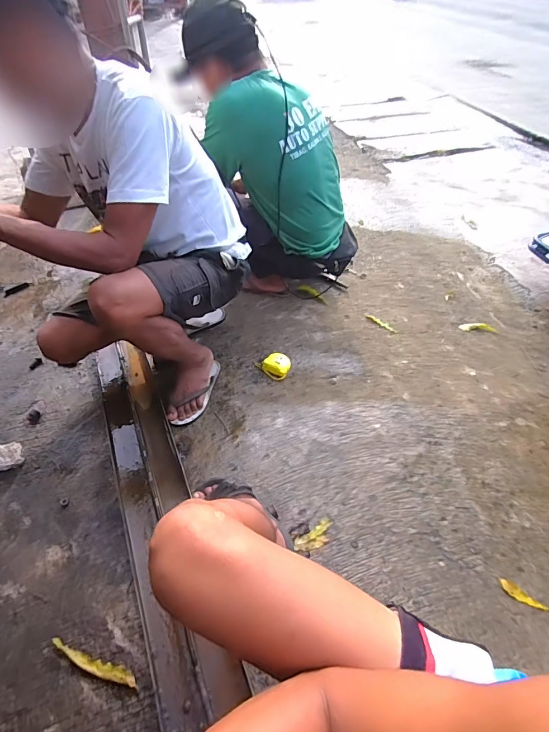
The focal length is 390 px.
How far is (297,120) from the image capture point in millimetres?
1109

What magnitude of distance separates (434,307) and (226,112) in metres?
1.128

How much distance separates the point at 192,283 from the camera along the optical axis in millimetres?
865

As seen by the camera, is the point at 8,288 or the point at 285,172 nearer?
the point at 285,172

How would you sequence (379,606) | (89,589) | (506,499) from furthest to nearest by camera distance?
(506,499)
(89,589)
(379,606)

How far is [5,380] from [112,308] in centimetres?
65.4

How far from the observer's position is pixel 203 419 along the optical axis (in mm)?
1082

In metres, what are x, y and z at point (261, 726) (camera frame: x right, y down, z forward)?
(-0.009, 0.252, 0.274)

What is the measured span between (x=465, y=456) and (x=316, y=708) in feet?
3.283

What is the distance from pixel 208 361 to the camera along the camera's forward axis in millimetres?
1115

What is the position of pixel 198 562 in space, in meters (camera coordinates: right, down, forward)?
(-0.071, 0.183, 0.366)

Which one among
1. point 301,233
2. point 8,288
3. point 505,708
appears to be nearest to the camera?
point 505,708

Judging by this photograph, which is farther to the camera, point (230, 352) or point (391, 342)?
point (391, 342)

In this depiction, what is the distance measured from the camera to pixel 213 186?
91.9 cm

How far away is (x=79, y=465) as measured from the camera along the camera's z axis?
966 millimetres

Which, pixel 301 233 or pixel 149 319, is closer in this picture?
pixel 149 319

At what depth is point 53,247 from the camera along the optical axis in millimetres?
728

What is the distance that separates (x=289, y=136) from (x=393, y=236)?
1116 millimetres

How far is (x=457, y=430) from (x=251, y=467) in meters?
0.663

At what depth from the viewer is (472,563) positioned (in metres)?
0.925

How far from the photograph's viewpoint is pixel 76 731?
64.4cm

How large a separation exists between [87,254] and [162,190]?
19.0 centimetres

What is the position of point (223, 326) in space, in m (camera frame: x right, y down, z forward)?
(-0.174, -0.136, 1.336)
